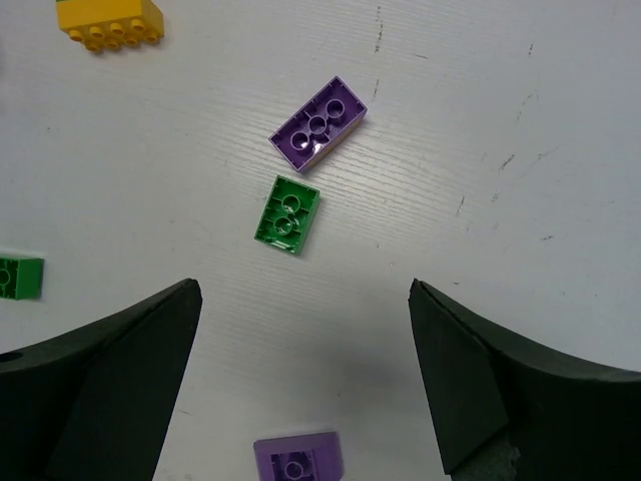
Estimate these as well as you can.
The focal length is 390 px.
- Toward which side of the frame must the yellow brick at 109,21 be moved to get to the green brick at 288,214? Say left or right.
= right
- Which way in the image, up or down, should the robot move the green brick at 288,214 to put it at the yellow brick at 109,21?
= up
